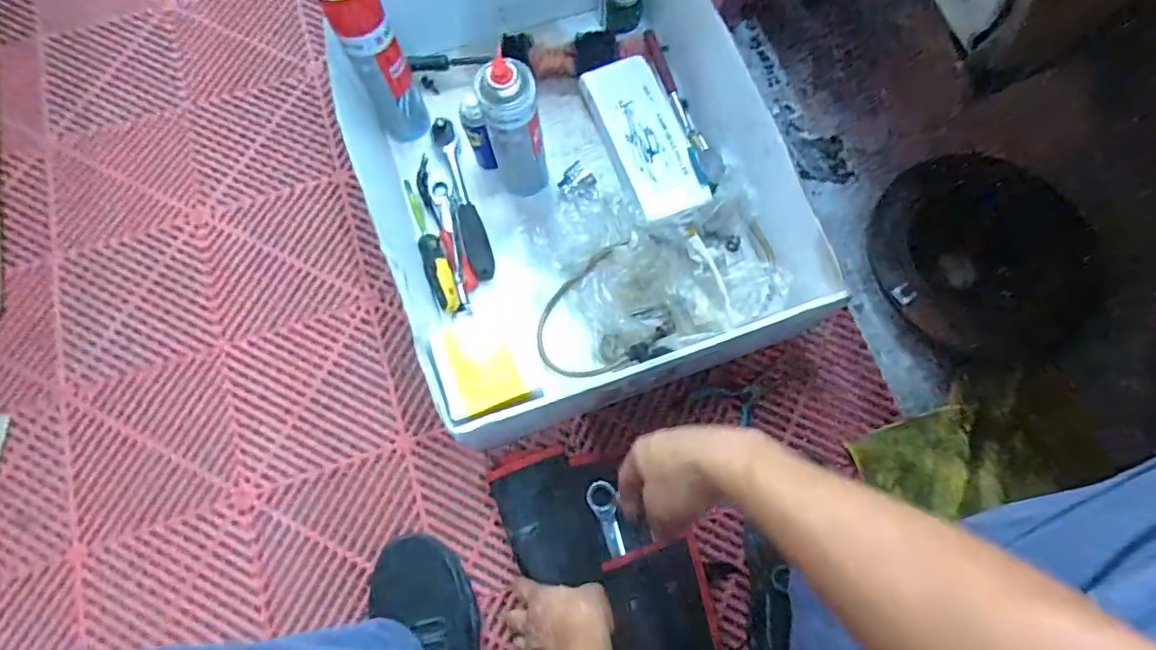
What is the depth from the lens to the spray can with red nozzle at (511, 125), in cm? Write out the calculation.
Edge pixels: (495, 56), (536, 193)
Physical size across the view ≈ 17.0 cm
Size in the image = √((536 − 495)² + (193 − 56)²) = 143 px
Focal length ≈ 570 px
Distance from the camera = focal length × physical size / size in the image = 570 × 17.0 / 143 = 67.8 cm
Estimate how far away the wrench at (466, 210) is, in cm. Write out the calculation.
Edge pixels: (438, 118), (486, 282)
Physical size across the view ≈ 23.0 cm
Size in the image = √((486 − 438)² + (282 − 118)²) = 171 px
Distance from the camera = focal length × physical size / size in the image = 570 × 23.0 / 171 = 76.7 cm
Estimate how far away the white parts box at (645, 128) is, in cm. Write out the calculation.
Edge pixels: (611, 63), (678, 213)
Physical size across the view ≈ 21.9 cm
Size in the image = √((678 − 611)² + (213 − 63)²) = 164 px
Distance from the camera = focal length × physical size / size in the image = 570 × 21.9 / 164 = 76.1 cm
